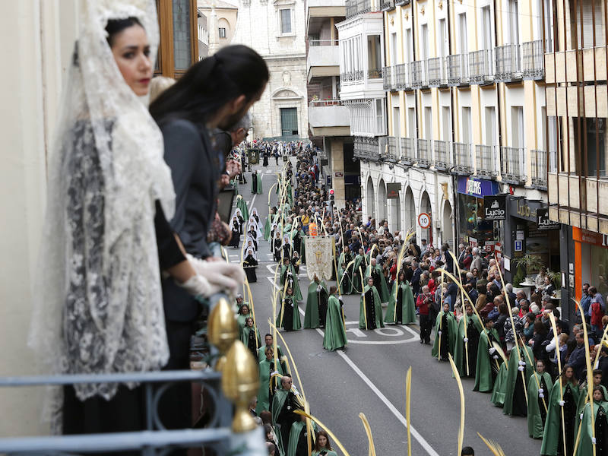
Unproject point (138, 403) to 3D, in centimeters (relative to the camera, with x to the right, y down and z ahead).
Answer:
(-54, 58, 346)

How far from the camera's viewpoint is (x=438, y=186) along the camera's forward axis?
3638 centimetres

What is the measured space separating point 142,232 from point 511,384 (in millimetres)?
15833

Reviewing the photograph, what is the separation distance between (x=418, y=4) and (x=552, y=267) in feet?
46.6

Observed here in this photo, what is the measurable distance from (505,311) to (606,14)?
641 centimetres

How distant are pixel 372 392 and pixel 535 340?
12.6 feet

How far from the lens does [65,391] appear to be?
3526mm

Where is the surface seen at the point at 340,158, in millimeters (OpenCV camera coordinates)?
(2014, -3879, 58885)

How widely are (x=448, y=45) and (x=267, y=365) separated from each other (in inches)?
740

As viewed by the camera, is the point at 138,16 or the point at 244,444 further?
the point at 138,16

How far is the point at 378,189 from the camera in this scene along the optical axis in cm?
4821

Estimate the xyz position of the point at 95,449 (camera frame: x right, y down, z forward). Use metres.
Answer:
(-0.47, 0.50, 2.39)

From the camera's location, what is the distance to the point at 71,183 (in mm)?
3440

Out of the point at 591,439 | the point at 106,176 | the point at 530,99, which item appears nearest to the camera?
the point at 106,176

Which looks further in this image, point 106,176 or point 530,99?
point 530,99

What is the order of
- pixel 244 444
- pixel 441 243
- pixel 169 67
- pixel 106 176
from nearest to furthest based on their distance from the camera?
pixel 244 444 → pixel 106 176 → pixel 169 67 → pixel 441 243

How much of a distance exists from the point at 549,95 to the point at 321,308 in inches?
332

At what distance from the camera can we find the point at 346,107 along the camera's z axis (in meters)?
54.0

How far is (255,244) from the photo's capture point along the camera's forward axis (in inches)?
1613

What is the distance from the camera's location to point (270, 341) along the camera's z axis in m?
18.4

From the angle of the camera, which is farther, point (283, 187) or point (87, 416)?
point (283, 187)

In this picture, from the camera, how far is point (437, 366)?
2281cm

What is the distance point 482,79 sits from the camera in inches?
1205
